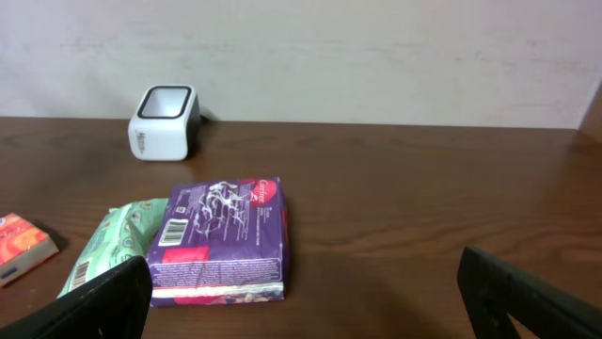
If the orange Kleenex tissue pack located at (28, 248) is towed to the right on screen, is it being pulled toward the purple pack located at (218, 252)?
yes

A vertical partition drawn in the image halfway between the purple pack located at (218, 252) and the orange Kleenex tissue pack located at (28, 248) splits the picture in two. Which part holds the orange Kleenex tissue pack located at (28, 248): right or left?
left

